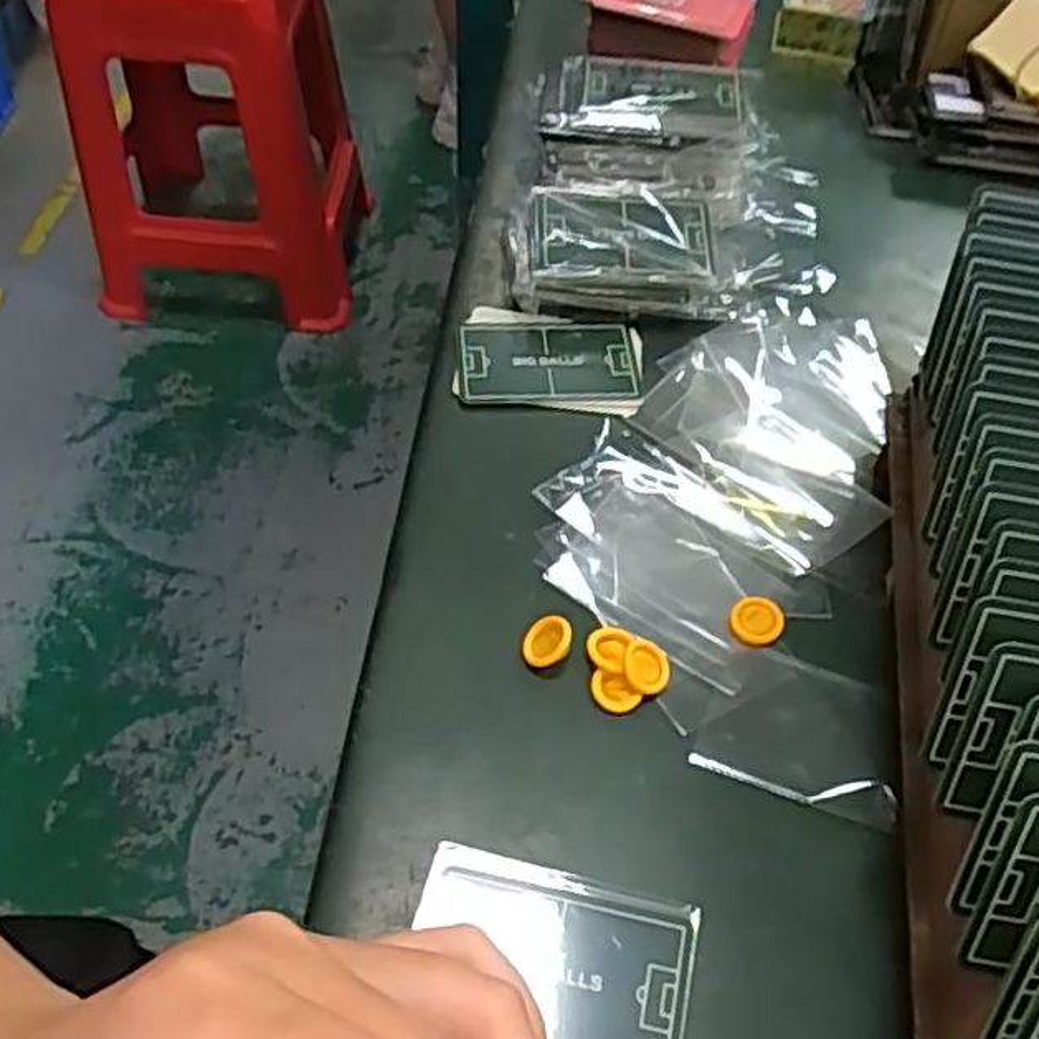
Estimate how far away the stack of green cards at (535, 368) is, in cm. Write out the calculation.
Edge pixels: (456, 355), (642, 367)
Actual size ≈ 8.9 cm
Size in pixels = √((642 - 456)² + (367 - 355)²) = 186 px
Focal length ≈ 960 px
Depth = focal length × actual size / size in pixels = 960 × 8.9 / 186 = 45.9 cm
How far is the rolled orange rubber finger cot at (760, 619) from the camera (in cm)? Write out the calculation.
Edge pixels: (726, 621), (786, 621)
Actual size ≈ 2.3 cm
Size in pixels = 786 - 726 = 60 px
Depth = focal length × actual size / size in pixels = 960 × 2.3 / 60 = 36.8 cm
